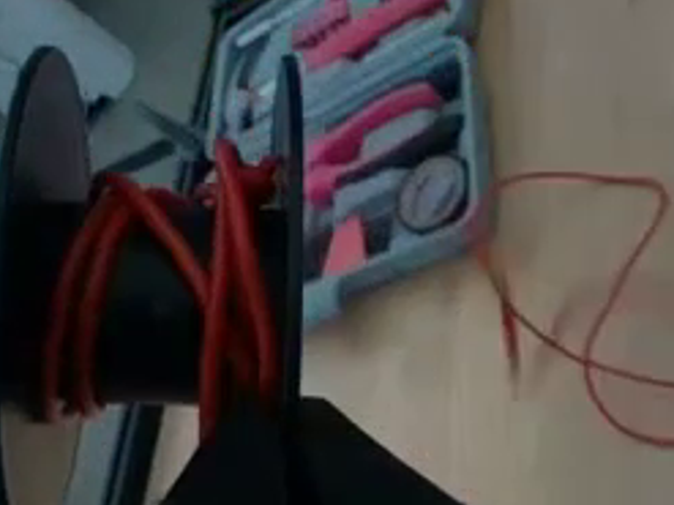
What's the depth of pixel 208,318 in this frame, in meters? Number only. 0.108
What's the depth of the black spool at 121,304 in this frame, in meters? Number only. 0.116
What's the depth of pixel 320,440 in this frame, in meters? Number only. 0.092
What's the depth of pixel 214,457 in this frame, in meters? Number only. 0.086
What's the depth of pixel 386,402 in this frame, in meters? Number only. 0.441
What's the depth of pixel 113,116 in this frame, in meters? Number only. 2.764
